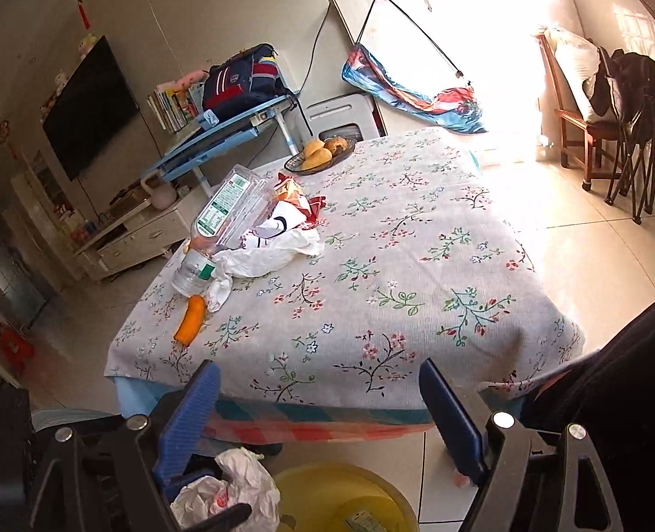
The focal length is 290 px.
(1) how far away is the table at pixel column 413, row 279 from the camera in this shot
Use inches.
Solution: 8.4
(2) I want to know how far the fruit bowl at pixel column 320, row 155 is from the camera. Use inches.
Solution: 19.4
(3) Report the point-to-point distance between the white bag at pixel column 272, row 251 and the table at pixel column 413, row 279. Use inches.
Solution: 5.2
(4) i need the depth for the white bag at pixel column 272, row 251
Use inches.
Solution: 10.6
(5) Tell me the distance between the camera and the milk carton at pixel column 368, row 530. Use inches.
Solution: 12.0
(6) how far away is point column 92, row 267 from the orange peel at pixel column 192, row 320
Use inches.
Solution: 103.2
